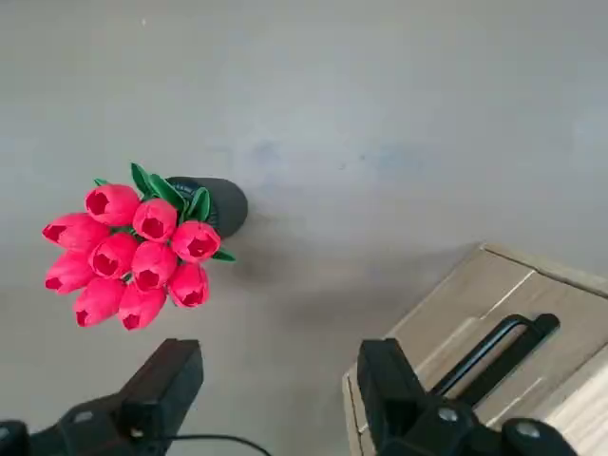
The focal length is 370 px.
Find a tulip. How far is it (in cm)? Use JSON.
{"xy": [112, 203], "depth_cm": 27.3}
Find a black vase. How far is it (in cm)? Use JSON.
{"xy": [229, 201], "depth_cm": 48.3}
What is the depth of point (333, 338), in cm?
63.2
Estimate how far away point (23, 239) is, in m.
0.624
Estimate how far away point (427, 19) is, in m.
0.565
